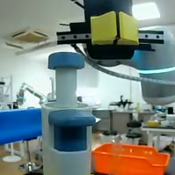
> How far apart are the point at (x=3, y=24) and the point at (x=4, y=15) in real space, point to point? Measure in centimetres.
Best guess: 39.7 cm.
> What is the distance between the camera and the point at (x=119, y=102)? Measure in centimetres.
About 475.1 cm from the camera.
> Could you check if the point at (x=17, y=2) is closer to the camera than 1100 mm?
no
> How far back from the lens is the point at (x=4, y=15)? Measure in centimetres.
305.0 cm from the camera.
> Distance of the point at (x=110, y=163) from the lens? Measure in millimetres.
About 629 mm.
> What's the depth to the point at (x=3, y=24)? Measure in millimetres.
Close to 3395 mm.
